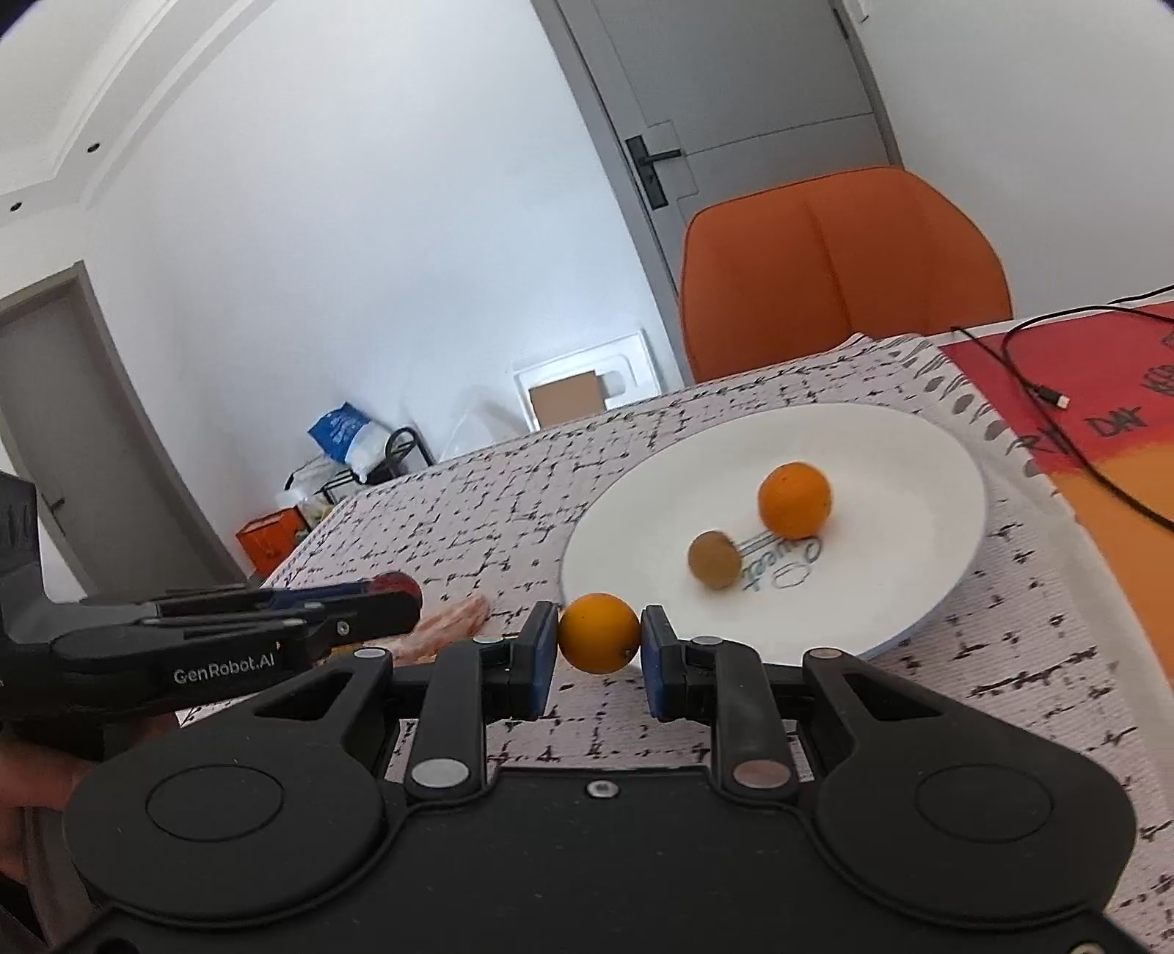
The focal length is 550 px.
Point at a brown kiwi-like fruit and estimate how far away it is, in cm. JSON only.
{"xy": [715, 561], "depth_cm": 25.2}
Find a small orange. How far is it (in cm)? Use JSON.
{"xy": [596, 627], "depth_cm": 12.9}
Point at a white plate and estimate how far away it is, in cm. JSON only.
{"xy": [899, 541], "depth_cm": 22.5}
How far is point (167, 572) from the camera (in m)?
2.046
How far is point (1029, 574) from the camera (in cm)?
18.1
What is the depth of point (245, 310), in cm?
185.5
